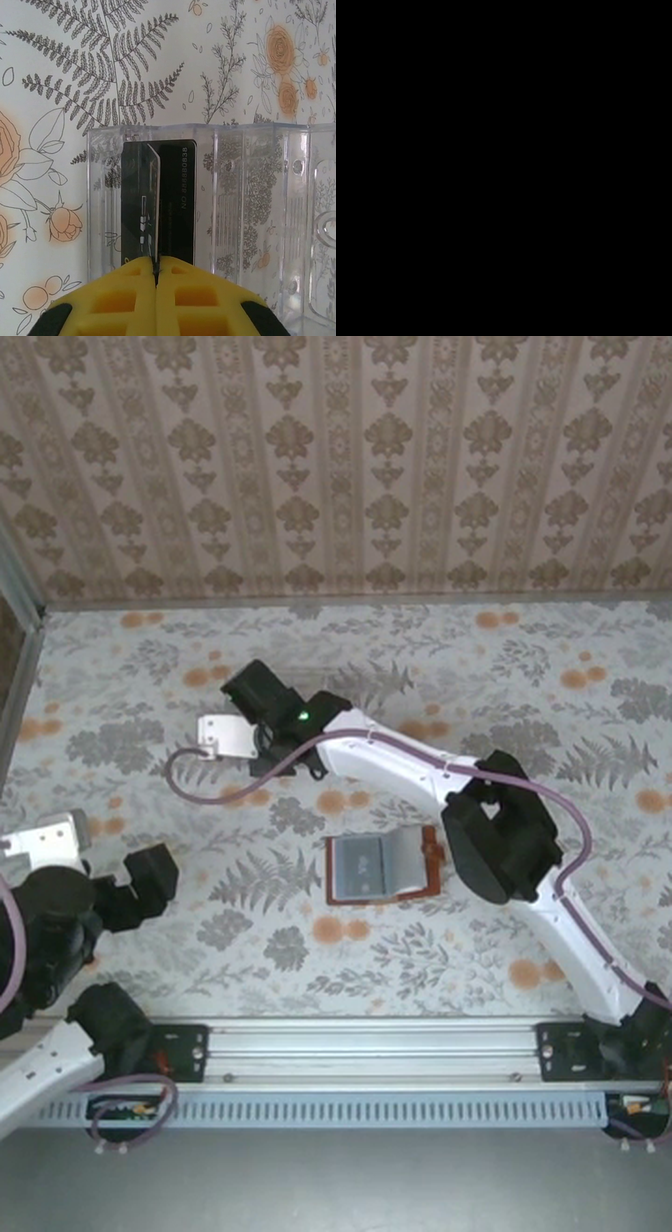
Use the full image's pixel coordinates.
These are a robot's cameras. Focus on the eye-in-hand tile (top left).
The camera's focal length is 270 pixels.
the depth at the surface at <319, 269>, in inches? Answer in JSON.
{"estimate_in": 11.6}
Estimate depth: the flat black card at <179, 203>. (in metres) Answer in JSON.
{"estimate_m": 0.122}
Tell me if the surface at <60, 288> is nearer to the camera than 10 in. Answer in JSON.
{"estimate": true}
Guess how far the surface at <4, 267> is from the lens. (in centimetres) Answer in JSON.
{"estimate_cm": 12.5}
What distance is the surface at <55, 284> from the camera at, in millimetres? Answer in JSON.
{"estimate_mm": 140}
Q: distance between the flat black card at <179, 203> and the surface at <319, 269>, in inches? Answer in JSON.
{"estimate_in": 9.8}
